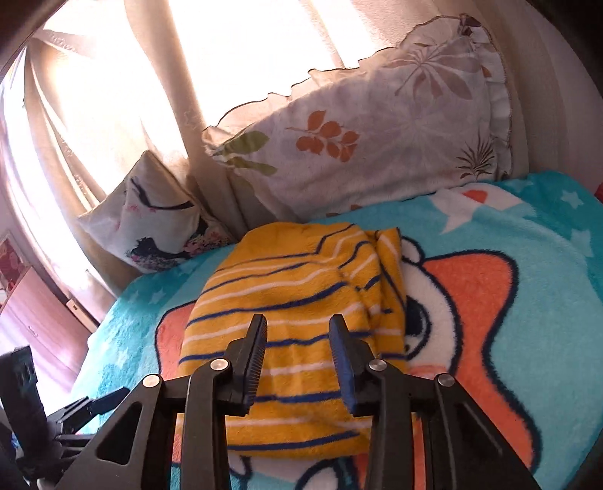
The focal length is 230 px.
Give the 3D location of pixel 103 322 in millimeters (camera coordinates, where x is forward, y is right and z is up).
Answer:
(476, -562, -184)

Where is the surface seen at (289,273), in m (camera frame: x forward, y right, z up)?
(0.211, -0.008, -0.013)

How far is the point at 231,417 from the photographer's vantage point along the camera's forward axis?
14.4cm

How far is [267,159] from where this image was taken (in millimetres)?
313

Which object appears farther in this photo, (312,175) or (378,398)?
(312,175)

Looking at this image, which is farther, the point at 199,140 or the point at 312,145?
the point at 199,140

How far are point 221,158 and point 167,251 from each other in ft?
0.785

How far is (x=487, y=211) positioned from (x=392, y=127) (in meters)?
0.159

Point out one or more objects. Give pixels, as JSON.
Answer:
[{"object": "blanket", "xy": [546, 283]}]

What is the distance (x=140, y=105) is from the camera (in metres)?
0.293

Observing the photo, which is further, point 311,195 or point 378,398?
point 311,195

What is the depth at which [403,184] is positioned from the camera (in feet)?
0.997

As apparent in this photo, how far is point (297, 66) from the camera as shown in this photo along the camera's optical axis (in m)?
0.253

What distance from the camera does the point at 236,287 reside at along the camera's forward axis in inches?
8.91

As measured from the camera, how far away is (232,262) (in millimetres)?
297

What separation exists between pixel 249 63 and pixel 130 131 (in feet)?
1.015

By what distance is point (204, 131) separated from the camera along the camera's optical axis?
30.6 cm

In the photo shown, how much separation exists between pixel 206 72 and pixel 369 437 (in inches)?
19.11
